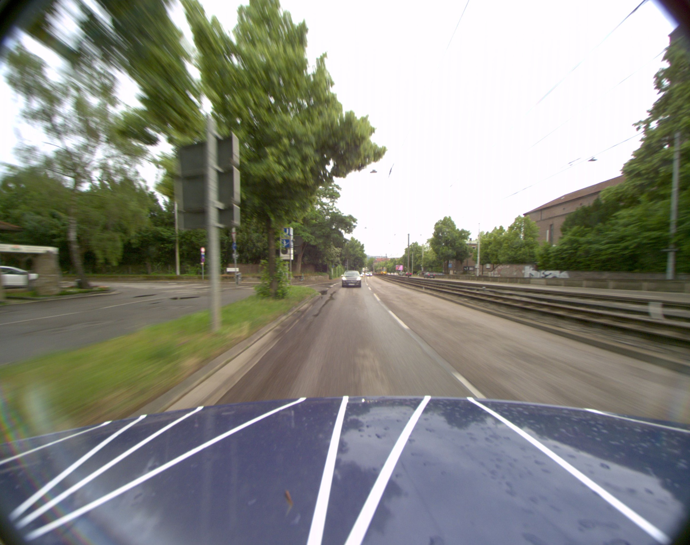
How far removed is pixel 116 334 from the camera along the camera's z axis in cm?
601

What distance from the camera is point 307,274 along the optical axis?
35.0m

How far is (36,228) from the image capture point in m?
25.4

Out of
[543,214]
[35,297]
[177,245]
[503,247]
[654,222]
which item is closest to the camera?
[35,297]

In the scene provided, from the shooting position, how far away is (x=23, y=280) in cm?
1577

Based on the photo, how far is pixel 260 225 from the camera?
11.7 metres

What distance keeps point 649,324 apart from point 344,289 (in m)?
15.3

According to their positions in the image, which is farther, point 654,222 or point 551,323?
point 654,222

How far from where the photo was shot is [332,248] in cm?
4200

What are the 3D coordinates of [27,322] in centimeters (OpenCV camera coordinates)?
(-1052, 157, 800)

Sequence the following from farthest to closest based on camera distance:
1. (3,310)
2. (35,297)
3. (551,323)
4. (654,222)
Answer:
(654,222), (35,297), (3,310), (551,323)

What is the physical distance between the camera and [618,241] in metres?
19.8

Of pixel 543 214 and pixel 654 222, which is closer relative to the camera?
pixel 654 222

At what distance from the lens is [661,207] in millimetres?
18629

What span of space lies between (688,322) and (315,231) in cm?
3067

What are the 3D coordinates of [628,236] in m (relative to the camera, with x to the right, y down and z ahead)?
(21.01, -2.89, 18.03)

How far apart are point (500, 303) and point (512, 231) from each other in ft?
149

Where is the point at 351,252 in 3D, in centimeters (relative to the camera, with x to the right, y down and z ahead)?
(180, -749, 7886)

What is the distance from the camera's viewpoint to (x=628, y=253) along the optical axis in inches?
736

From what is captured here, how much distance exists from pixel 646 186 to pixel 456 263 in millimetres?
49342

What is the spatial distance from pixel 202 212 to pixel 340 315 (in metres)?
5.78

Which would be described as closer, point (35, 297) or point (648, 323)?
point (648, 323)

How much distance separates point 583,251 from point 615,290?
5885 millimetres
